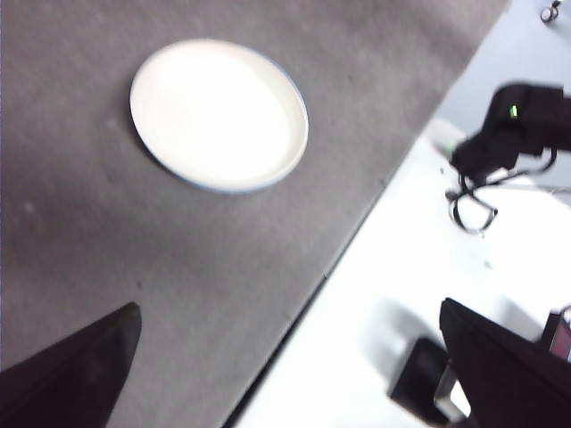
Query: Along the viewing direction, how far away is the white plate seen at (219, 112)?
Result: About 49.8 centimetres
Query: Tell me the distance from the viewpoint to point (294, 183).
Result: About 50.3 centimetres
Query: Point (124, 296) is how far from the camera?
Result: About 40.9 centimetres
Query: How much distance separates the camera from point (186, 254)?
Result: About 43.9 centimetres
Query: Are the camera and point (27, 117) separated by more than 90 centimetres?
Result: No
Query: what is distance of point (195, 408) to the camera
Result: About 39.5 centimetres
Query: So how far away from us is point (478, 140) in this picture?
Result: About 51.5 centimetres
